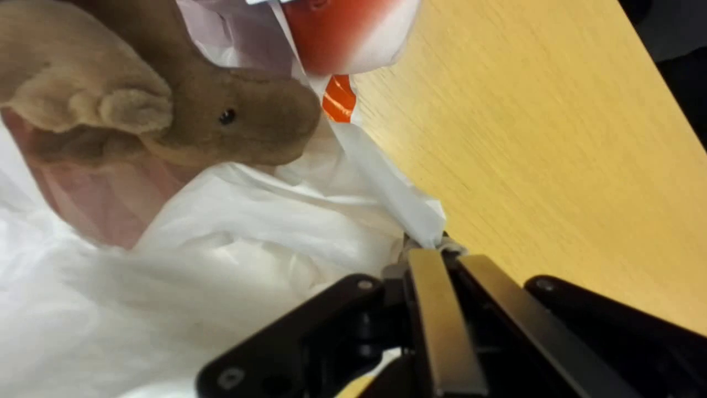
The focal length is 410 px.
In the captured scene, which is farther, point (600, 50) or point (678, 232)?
point (678, 232)

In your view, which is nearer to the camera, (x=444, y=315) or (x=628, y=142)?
(x=444, y=315)

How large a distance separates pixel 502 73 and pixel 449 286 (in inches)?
9.68

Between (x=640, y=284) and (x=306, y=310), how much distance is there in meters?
0.467

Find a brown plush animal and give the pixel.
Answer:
[254,119]

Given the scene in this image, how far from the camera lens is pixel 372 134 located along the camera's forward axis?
0.286m

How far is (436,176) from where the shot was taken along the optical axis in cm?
31.4

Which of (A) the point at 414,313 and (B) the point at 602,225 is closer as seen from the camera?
(A) the point at 414,313

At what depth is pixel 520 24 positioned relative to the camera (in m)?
0.305

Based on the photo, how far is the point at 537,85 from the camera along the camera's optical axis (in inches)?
12.77

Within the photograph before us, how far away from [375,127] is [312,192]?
12.3 centimetres

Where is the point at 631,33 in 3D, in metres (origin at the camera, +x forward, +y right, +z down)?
(0.345, 0.235, -0.142)

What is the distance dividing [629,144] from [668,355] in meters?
0.348

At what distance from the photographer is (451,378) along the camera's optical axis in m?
0.073

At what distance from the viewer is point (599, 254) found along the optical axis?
15.87 inches

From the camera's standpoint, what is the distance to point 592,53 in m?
0.335

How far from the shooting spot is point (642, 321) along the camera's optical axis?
10.4 cm

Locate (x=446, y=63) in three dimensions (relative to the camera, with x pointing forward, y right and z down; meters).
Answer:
(0.292, 0.066, -0.099)
